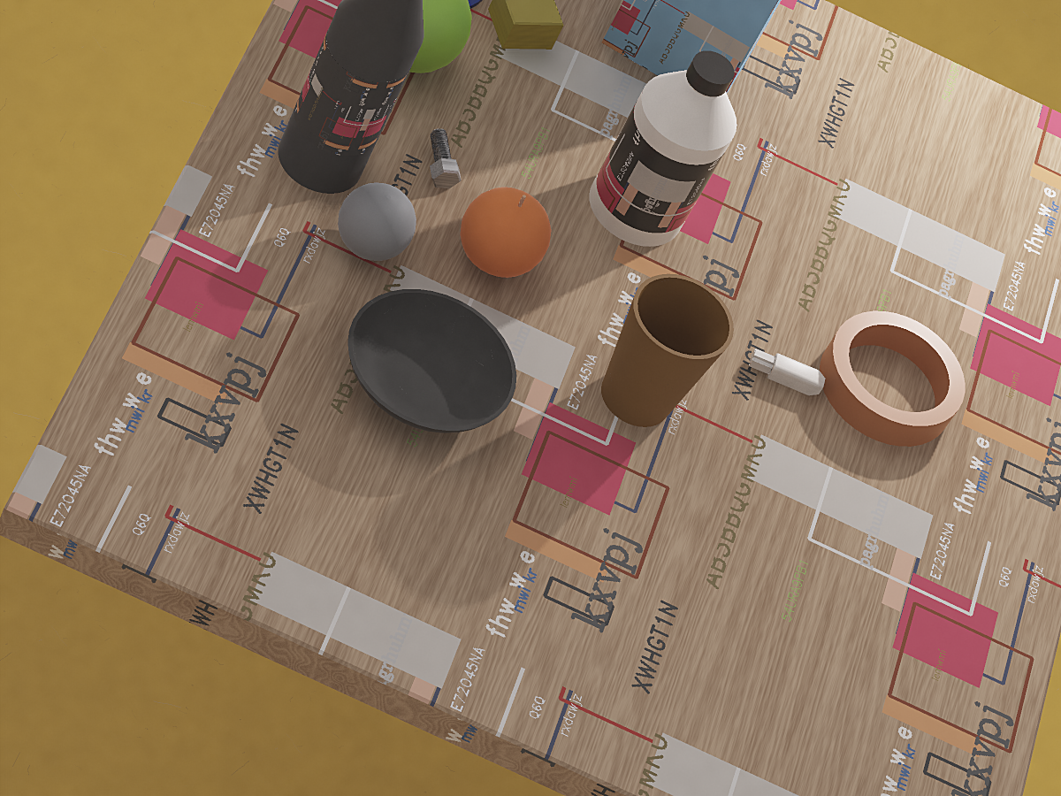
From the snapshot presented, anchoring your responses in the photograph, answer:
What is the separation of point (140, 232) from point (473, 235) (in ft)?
3.029

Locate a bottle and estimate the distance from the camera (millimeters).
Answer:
(666, 152), 2391 millimeters

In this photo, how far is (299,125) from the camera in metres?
2.361

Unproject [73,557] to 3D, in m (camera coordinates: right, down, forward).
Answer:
(-0.280, 0.098, 2.160)

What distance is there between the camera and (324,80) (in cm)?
232.1

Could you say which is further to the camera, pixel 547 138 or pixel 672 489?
pixel 547 138

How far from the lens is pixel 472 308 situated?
2.335 metres

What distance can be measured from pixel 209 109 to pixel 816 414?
43.13 inches

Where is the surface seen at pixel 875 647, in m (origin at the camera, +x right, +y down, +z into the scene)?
(0.227, 0.164, 2.311)

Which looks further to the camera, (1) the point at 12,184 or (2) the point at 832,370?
(1) the point at 12,184

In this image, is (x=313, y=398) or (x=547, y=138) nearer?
(x=313, y=398)

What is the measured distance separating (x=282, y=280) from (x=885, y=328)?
1.428 feet

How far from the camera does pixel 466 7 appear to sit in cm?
246.0

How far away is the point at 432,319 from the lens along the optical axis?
233.6 cm

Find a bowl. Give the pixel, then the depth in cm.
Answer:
(431, 361), 232.6 cm

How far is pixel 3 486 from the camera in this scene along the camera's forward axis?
300.4 cm

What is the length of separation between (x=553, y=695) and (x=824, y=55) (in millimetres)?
665

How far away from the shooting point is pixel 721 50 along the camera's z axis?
2532 millimetres

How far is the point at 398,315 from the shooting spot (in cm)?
232.7
